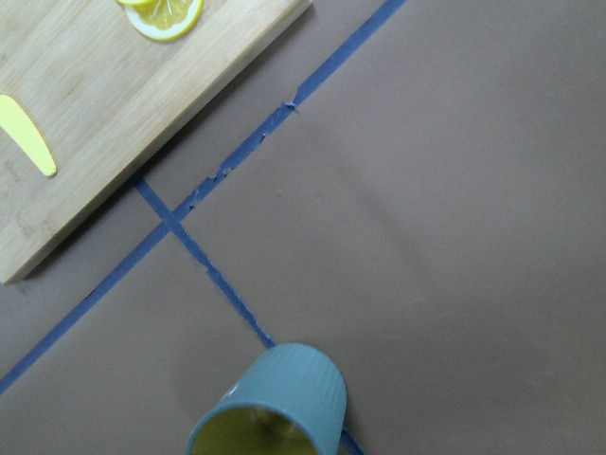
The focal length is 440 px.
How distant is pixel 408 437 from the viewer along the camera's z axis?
0.318 meters

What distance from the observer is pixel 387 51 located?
0.985 ft

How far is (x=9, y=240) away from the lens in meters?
0.353

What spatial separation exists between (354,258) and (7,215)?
280 mm

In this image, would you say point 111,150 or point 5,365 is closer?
point 111,150

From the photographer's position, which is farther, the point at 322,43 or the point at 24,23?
the point at 24,23

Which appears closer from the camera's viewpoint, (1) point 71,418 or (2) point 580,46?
(2) point 580,46

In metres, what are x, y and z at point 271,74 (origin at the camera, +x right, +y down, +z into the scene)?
(-0.024, -0.110, 0.317)

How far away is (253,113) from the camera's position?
32.2 cm

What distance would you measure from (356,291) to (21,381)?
0.307 meters

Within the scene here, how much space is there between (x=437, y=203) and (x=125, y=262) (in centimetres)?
24.6

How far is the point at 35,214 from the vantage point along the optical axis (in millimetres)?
347

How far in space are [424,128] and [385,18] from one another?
0.261ft

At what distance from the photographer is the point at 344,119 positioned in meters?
0.310

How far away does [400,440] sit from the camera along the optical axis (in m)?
0.320

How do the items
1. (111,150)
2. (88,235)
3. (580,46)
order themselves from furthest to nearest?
(88,235), (111,150), (580,46)

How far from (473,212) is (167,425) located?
11.45 inches

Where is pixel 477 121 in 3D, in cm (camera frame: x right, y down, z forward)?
(11.6, -7.0, 29.2)

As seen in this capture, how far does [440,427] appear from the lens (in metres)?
0.313

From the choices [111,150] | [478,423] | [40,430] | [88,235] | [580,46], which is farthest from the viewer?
[40,430]

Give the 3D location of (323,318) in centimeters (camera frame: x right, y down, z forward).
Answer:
(1.4, 6.8, 32.4)

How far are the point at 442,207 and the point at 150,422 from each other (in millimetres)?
289

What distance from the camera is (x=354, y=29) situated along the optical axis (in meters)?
0.303
